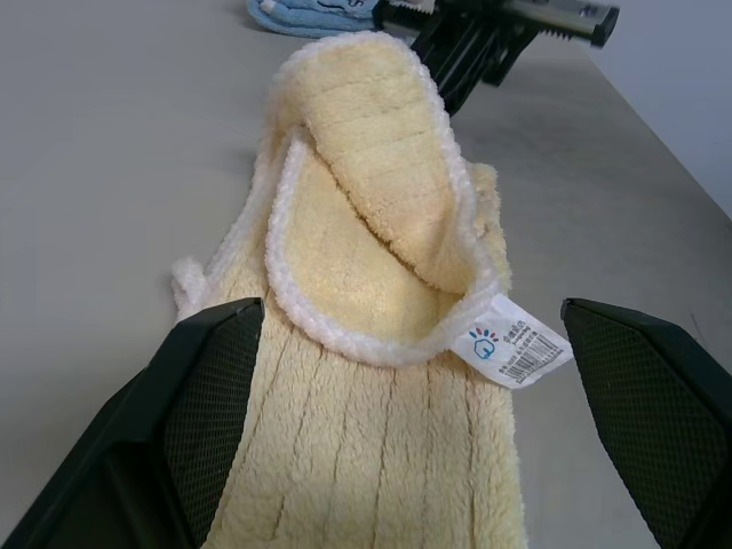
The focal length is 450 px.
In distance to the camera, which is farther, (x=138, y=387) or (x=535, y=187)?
(x=535, y=187)

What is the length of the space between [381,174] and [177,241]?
0.09 meters

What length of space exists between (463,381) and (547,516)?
4.5 centimetres

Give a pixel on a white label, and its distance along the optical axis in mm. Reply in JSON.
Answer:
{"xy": [508, 343], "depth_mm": 145}

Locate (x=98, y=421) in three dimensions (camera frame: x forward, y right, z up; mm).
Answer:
(62, -37, -20)

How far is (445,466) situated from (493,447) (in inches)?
0.68

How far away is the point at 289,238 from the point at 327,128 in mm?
47

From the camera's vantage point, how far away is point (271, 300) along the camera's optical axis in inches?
6.35

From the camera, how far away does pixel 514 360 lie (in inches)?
5.75

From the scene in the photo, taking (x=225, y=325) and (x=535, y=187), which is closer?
(x=225, y=325)

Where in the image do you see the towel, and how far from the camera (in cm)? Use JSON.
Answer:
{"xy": [379, 379], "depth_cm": 14.8}

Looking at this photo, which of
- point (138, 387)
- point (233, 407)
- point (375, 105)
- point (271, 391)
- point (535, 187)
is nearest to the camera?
point (138, 387)

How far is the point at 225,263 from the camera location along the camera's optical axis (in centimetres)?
17.6

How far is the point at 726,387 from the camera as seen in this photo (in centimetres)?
6.4

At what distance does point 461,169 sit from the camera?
7.27 inches

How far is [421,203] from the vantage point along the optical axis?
18.3 cm

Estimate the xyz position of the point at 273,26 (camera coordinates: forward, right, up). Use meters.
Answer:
(0.379, -0.078, 0.214)

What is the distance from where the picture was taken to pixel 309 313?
0.15 m

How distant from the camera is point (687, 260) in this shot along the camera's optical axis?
0.22 metres
